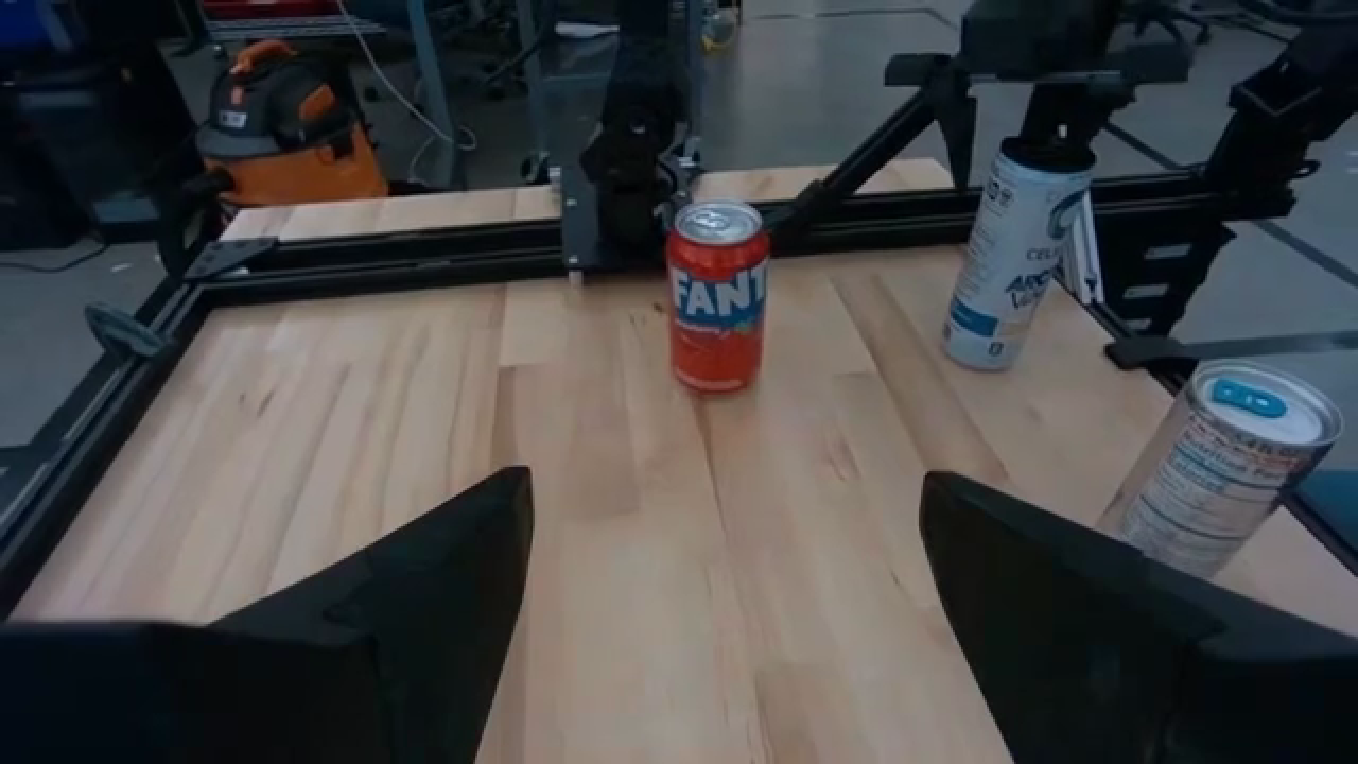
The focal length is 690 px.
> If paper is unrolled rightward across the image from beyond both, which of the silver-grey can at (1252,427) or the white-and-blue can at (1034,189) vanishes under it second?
the silver-grey can
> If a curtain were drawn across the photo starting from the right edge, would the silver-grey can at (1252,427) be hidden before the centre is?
yes
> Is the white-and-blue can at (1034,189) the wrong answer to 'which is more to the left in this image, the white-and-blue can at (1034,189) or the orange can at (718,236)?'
yes
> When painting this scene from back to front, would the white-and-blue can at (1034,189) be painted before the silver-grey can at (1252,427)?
yes
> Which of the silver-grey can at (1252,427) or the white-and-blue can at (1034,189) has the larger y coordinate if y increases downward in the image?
the silver-grey can
